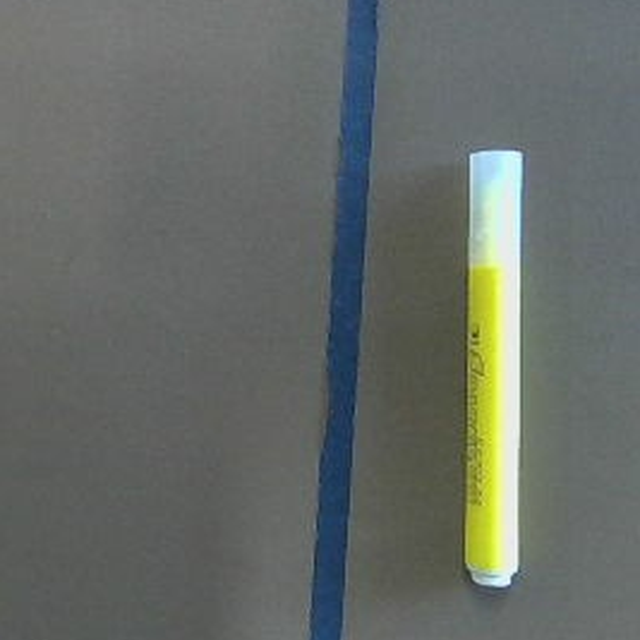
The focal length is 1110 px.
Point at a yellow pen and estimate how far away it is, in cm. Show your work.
Pixel: (497, 173)
Opposite edges: (491, 586), (494, 152)
Apparent span = √((494 - 491)² + (586 - 152)²) = 434 px
Real span ≈ 13.2 cm
Distance from the camera = focal length × real span / apparent span = 1110 × 13.2 / 434 = 33.8 cm
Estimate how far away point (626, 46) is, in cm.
34.5
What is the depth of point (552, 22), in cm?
34.9
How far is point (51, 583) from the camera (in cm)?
36.7
